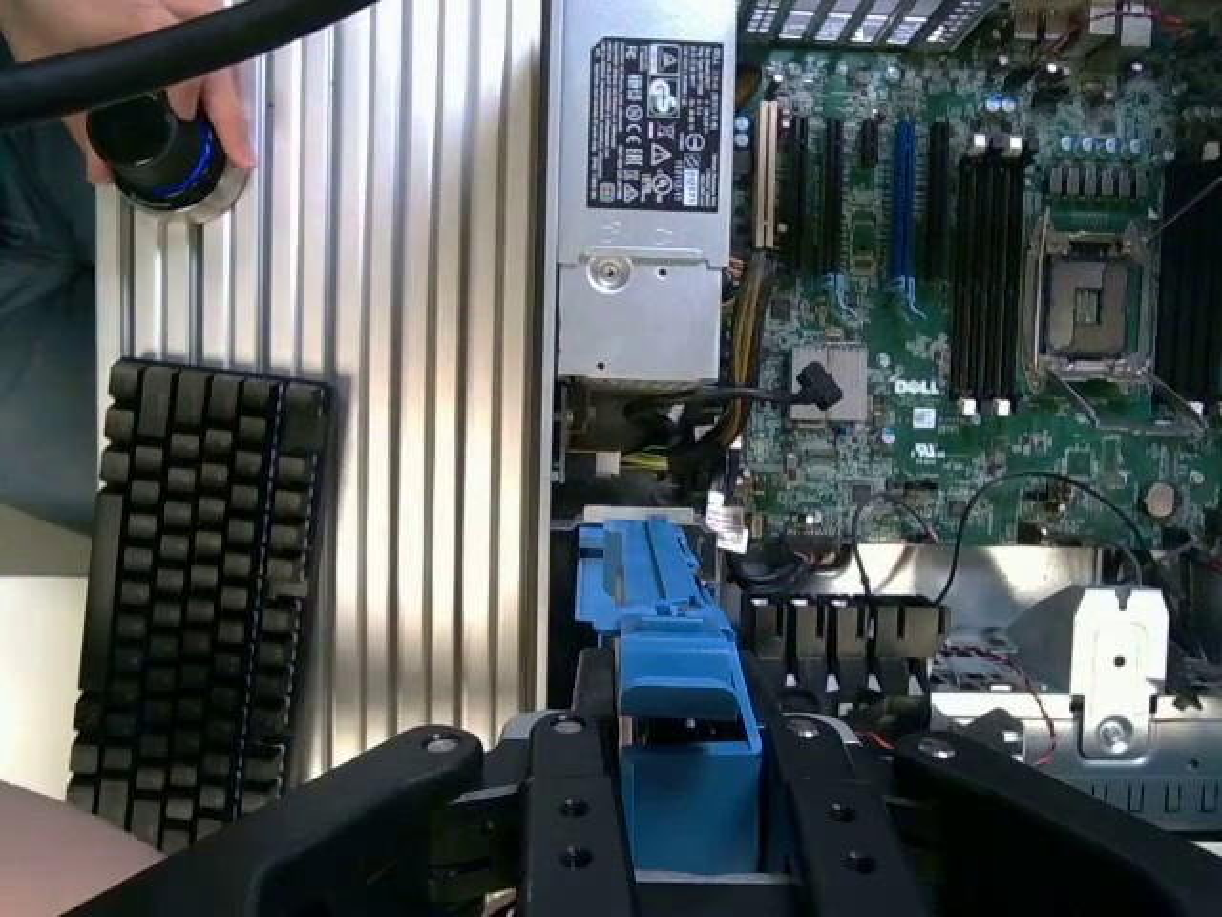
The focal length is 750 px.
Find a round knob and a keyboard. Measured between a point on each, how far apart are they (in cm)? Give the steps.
Round knob: pixel (163, 153), depth ≈ 38.5 cm
Keyboard: pixel (191, 593), depth ≈ 42.5 cm
Difference across the image ≈ 23.4 cm
Depth difference = 42.5 − 38.5 = 4.0 cm
Straight-line distance = √(difference across the image² + depth difference²) = √(23.4² + 4.0²) = 23.7 cm
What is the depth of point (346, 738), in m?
0.464
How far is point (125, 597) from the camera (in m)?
0.420
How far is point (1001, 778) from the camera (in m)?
0.095
